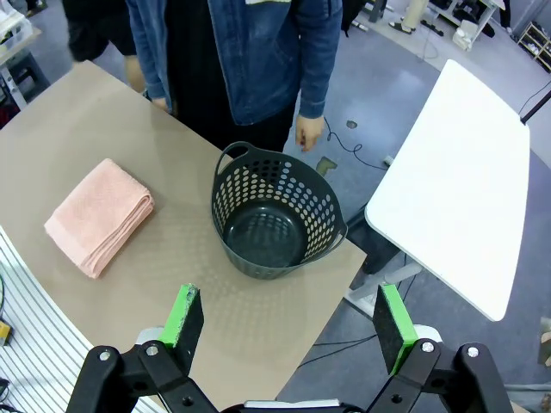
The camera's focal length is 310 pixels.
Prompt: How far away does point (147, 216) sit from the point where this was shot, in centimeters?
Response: 73.1 cm

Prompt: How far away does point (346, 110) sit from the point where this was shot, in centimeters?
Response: 224.3 cm

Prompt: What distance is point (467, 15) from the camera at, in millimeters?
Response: 3038 mm

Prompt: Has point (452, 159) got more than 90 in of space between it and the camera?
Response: no

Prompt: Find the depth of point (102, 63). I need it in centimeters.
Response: 210.3 cm

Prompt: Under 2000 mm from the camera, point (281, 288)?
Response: yes

